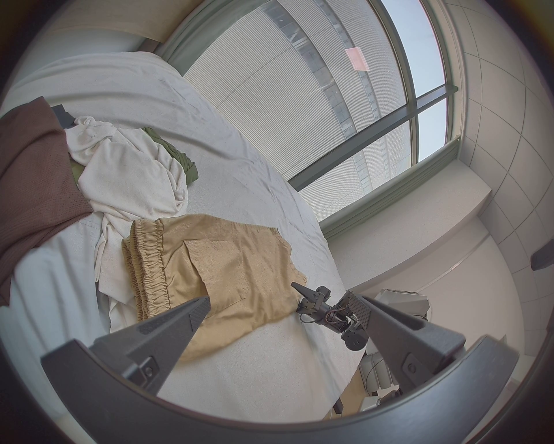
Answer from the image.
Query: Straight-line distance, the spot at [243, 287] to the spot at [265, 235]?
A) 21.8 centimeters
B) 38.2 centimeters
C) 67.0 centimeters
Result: A
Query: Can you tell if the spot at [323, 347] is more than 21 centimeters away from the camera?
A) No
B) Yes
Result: B
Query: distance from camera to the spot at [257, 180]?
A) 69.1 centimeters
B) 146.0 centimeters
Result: A
